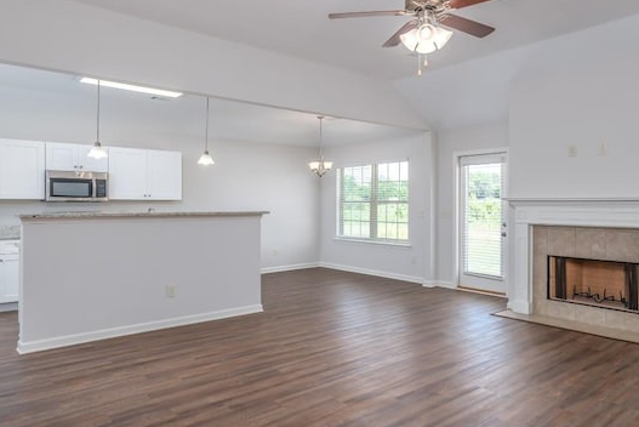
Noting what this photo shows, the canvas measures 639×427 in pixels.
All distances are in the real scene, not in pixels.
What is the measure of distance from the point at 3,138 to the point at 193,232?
309 centimetres

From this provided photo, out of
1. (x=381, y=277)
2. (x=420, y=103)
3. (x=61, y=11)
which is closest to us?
(x=61, y=11)

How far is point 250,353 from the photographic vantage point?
13.0ft

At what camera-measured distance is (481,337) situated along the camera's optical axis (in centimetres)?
436

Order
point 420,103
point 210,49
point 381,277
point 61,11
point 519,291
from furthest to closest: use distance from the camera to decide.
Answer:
1. point 381,277
2. point 420,103
3. point 519,291
4. point 210,49
5. point 61,11

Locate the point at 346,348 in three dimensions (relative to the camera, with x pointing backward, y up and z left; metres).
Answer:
(-4.07, -1.24, -0.25)

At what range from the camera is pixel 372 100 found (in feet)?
19.4

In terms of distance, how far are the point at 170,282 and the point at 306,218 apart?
476cm

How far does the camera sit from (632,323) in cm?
451

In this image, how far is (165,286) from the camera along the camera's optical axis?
482 centimetres

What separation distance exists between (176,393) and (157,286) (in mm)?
1867

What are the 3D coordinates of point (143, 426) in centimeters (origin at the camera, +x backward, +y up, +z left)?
(-267, -127, 105)

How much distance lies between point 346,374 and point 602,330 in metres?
2.92

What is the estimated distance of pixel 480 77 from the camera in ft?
17.7

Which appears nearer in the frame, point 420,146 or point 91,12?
point 91,12

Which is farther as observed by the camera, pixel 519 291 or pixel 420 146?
pixel 420 146

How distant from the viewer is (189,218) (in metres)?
4.99

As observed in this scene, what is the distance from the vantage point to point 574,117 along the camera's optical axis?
4.85 m

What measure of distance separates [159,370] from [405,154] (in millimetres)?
5572

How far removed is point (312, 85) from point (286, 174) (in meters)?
3.99

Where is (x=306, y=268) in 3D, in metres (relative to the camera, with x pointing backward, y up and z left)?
(-9.21, -1.15, 0.28)

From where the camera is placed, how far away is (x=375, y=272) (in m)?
8.27

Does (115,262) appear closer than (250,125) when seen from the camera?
Yes
